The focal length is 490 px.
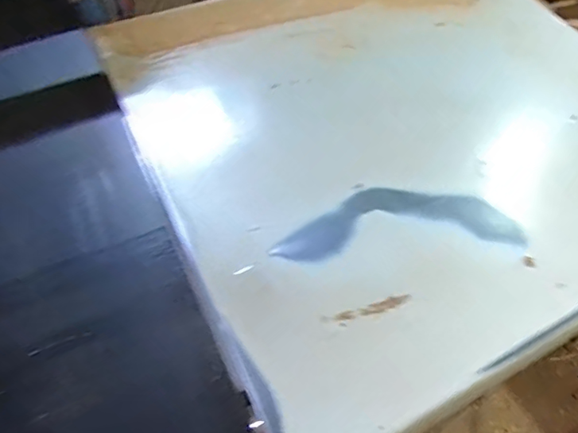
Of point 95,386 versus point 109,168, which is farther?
point 109,168

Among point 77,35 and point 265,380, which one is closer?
point 265,380

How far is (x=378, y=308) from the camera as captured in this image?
1.971ft

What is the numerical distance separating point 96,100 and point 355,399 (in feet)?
2.466

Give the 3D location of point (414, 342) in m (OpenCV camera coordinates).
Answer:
(0.155, 0.153, 0.577)

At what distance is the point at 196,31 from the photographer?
1036 millimetres

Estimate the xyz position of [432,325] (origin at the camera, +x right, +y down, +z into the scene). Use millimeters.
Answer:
(184, 138, 595)

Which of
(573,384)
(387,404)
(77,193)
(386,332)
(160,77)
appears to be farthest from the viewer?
(573,384)

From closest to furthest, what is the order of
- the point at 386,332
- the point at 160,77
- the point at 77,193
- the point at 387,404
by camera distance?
1. the point at 387,404
2. the point at 386,332
3. the point at 77,193
4. the point at 160,77

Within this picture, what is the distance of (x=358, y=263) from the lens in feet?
2.079

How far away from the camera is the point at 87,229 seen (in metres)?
0.799

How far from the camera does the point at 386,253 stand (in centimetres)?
63.1

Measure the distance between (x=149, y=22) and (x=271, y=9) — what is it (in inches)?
9.11

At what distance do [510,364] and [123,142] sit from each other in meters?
0.664

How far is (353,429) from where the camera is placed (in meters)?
0.522

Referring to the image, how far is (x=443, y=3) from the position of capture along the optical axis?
1.045 m

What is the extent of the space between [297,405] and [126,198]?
1.424 feet

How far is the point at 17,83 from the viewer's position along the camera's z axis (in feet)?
3.366

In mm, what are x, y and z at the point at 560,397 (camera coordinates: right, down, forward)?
(812, 546, 1334)

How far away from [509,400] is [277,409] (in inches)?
41.63

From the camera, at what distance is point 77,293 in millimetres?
678

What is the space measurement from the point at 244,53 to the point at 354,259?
1.575ft

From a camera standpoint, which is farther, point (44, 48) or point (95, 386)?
point (44, 48)
